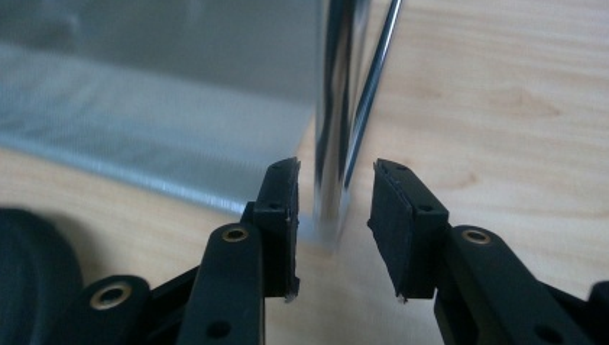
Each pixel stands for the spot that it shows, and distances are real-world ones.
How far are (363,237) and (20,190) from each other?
17.6cm

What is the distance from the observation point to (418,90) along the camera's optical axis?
0.197m

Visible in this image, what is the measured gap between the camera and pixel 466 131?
6.99 inches

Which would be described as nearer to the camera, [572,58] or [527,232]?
[527,232]

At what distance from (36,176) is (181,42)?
126 mm

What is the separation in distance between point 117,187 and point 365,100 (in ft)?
0.477

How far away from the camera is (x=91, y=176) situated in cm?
16.5

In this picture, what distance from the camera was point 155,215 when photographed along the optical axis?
15.1 centimetres

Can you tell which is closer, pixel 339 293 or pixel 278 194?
pixel 278 194

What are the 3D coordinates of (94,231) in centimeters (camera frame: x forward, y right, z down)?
(14.7, -9.9, 2.8)

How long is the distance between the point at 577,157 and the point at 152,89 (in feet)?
0.817

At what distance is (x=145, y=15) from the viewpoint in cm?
25.1

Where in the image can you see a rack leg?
(339, 115)

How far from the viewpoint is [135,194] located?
0.158 m

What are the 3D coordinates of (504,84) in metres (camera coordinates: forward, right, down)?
(0.198, 0.127, -0.056)

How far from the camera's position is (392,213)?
8.5 cm

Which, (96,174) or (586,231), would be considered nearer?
(586,231)

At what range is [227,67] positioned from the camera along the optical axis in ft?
0.691
